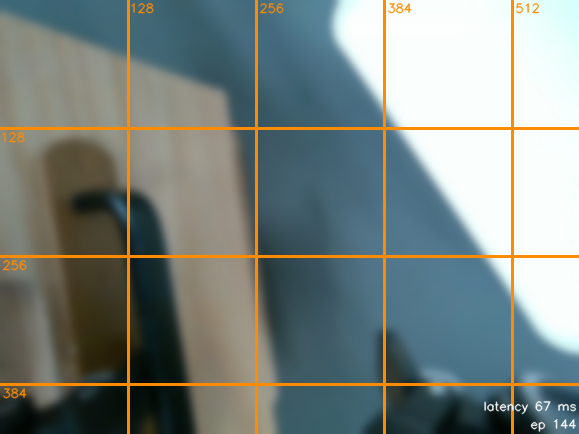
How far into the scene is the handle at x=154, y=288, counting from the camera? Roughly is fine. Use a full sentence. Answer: Relative to the camera, the handle at x=154, y=288 sits at a depth of 4 in.
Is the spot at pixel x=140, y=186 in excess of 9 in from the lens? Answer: nope
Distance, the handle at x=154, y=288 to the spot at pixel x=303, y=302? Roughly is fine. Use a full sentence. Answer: The spot at pixel x=303, y=302 lies at a distance from the handle at x=154, y=288 of about 12 in.
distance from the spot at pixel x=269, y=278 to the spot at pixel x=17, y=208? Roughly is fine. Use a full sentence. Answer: The distance from the spot at pixel x=269, y=278 to the spot at pixel x=17, y=208 is 13 in.
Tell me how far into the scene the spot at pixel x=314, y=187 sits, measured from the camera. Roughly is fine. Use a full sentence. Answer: From the lens, the spot at pixel x=314, y=187 is about 15 in away.
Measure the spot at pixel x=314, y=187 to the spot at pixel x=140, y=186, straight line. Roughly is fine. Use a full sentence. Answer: The segment joining the spot at pixel x=314, y=187 and the spot at pixel x=140, y=186 has a length of 10 in.
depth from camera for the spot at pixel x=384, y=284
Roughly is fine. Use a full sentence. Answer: Relative to the camera, the spot at pixel x=384, y=284 sits at a depth of 14 in.
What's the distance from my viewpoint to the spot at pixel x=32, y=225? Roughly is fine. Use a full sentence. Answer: The spot at pixel x=32, y=225 has a depth from the camera of 5 in.
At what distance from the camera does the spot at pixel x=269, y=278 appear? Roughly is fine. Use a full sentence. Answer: From where the picture was taken, the spot at pixel x=269, y=278 is about 17 in away.
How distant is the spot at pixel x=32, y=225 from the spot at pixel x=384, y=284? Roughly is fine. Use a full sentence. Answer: From the spot at pixel x=384, y=284 to the spot at pixel x=32, y=225 it is 12 in.
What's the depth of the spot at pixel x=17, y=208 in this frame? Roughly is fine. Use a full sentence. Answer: In this image, the depth of the spot at pixel x=17, y=208 is roughly 5 in.
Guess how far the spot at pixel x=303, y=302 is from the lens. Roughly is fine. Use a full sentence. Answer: From where the picture was taken, the spot at pixel x=303, y=302 is about 16 in away.
